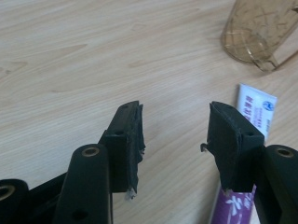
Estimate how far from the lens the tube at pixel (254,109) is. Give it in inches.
8 in
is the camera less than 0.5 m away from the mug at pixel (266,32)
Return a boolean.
true
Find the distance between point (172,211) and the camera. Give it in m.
0.18 m
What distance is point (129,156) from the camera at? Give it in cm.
8 cm
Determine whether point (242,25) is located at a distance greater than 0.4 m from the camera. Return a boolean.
false
